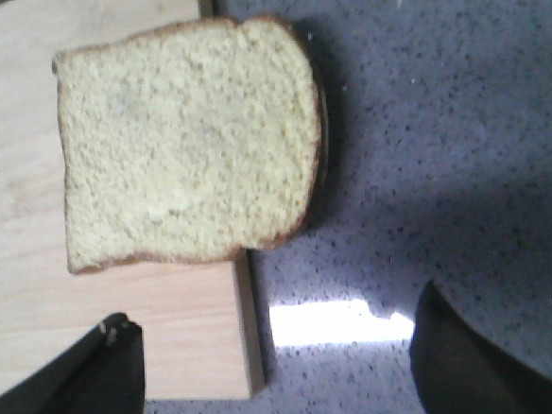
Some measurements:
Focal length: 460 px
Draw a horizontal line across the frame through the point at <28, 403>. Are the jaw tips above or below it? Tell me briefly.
In the frame, the jaw tips are above the point at <28, 403>.
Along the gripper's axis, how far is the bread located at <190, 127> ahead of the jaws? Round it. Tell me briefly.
Close to 5 inches.
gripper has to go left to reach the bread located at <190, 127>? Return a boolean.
true
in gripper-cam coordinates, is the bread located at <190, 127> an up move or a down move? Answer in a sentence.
Go up to aim at the bread located at <190, 127>.
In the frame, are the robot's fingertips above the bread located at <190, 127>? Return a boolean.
False.
